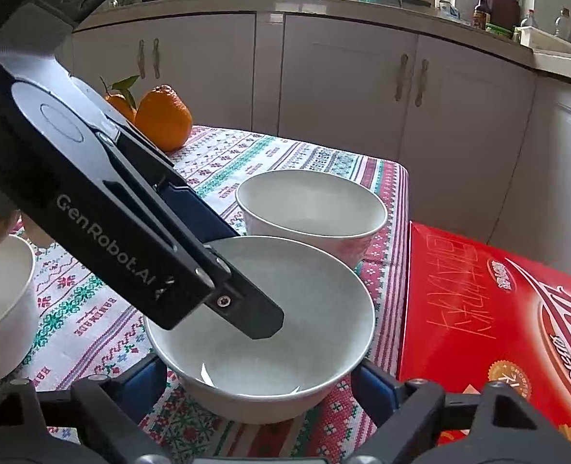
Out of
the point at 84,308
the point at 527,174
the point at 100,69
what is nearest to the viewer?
the point at 84,308

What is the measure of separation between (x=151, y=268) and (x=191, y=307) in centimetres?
1.6

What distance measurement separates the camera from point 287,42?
95.7 centimetres

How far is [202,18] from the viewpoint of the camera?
0.960 metres

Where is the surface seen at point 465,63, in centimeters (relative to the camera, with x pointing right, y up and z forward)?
(51.0, 48.9, 84.5)

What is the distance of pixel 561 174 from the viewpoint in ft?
2.148

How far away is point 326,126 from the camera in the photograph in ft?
3.482

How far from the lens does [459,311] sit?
0.265 m

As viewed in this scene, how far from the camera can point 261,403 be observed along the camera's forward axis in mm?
106

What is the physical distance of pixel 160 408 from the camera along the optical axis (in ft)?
0.527

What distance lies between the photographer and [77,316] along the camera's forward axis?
208mm

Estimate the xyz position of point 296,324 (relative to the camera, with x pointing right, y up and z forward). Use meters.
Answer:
(0.006, -0.046, 0.175)

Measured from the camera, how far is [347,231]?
0.286 m

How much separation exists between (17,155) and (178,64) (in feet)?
3.814

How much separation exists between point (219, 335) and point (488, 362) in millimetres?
195

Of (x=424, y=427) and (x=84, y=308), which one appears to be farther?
(x=84, y=308)

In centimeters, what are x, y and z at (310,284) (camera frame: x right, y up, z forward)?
(1.2, -2.6, 17.7)

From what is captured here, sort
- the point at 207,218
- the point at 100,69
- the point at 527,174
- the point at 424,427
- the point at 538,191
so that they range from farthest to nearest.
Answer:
the point at 100,69 > the point at 527,174 > the point at 538,191 > the point at 207,218 > the point at 424,427

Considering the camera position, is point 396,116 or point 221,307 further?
point 396,116

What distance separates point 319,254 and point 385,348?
0.087 m

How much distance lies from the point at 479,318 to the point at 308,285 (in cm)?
17.4

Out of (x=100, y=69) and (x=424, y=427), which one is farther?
(x=100, y=69)

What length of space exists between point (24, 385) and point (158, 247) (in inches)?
2.08
